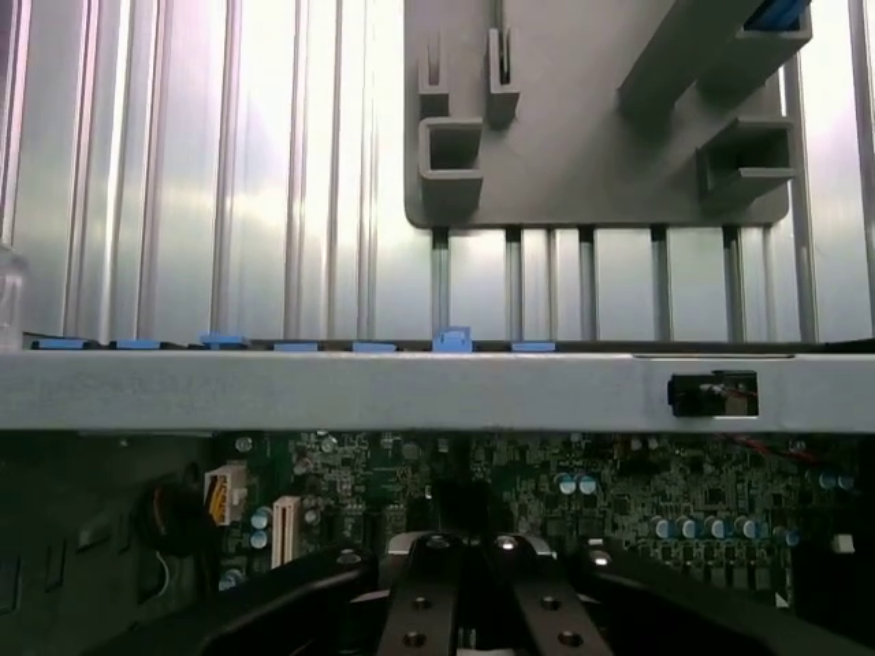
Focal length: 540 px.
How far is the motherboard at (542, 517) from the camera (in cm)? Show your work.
Real size: about 29.3 cm
Edge pixels: (212, 513), (845, 521)
Apparent size = sqrt((845 - 212)^2 + (521 - 513)^2) = 633 px
Distance from the camera = focal length * real size / apparent size = 540 * 29.3 / 633 = 25.0 cm
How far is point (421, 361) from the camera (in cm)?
11.6
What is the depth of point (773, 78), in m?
0.297
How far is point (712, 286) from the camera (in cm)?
29.0
